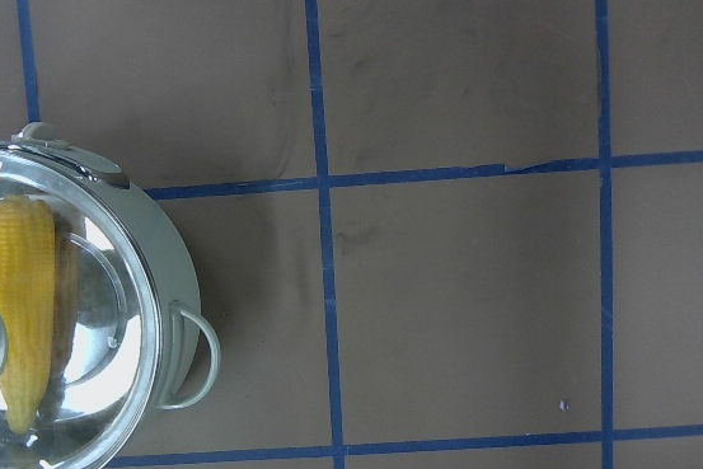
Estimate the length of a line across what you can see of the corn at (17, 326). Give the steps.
Actual size ≈ 16.6 cm
Opposite edges: (17, 196), (17, 432)
Apparent size = 432 - 196 = 236 px
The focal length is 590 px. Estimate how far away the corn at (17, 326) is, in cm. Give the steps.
Distance = focal length × actual size / apparent size = 590 × 16.6 / 236 = 41.5 cm
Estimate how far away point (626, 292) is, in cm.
50.2
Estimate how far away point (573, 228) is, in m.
0.497
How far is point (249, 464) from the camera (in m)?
0.529
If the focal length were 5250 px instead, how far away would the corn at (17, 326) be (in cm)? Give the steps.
Distance = focal length × actual size / apparent size = 5250 × 16.6 / 236 = 369.3 cm
